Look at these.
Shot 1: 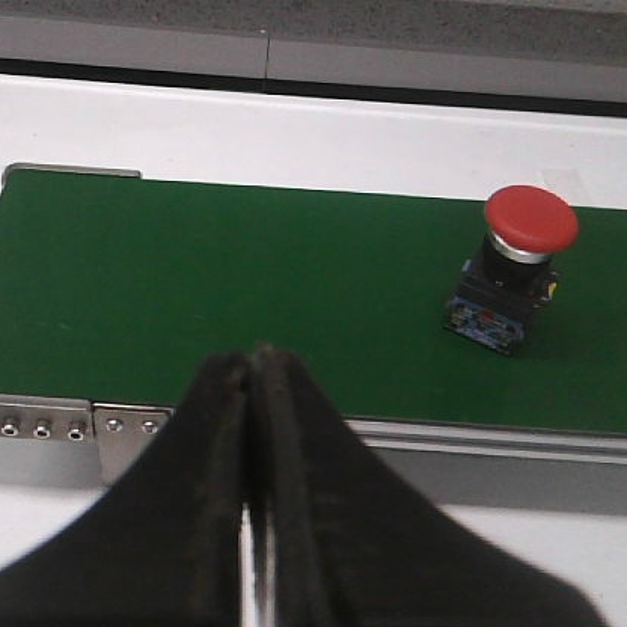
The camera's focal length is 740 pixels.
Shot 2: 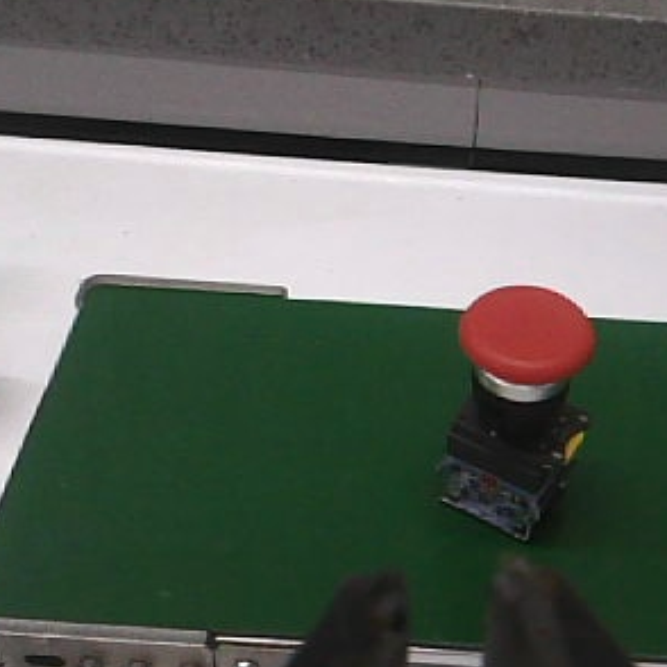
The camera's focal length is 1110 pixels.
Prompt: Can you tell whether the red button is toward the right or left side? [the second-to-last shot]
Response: Right

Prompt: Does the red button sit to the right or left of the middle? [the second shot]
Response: Right

